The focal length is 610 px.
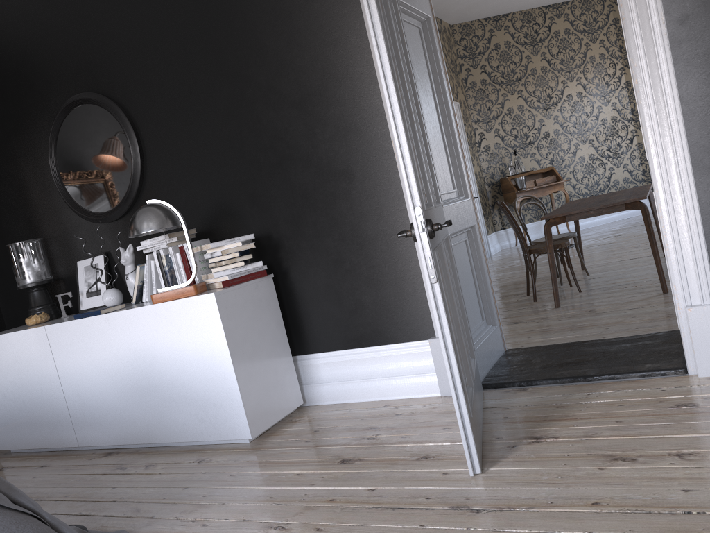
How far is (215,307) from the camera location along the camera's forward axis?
11.0 ft

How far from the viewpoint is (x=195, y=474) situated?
320 cm

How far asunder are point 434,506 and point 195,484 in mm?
1348

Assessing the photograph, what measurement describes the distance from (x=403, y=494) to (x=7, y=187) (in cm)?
421

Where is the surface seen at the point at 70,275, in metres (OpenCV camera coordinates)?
(-2.22, -0.02, 4.80)

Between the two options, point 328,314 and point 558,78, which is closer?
point 328,314

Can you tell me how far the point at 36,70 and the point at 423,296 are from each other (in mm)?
3364

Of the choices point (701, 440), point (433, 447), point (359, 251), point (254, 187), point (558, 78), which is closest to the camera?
point (701, 440)

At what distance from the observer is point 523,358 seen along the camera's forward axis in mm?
3783

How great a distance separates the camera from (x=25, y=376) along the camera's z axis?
422 centimetres

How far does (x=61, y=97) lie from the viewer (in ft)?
14.7

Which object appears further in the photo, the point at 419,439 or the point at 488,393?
the point at 488,393

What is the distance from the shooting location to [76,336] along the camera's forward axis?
390 cm

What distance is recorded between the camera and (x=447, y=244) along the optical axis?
10.7 feet

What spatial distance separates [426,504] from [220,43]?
9.64 ft

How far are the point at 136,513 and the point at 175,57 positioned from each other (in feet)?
8.99

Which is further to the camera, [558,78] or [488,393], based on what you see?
[558,78]

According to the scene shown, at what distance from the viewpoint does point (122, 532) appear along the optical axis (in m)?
2.60

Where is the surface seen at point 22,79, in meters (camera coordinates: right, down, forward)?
(-2.50, -1.50, 4.63)

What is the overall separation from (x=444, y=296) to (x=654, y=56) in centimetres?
149

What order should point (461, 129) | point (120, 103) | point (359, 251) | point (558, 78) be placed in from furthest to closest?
point (558, 78)
point (461, 129)
point (120, 103)
point (359, 251)

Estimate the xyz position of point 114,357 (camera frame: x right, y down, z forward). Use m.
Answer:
(-1.48, 0.49, 3.78)

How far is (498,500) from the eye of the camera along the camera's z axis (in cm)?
220
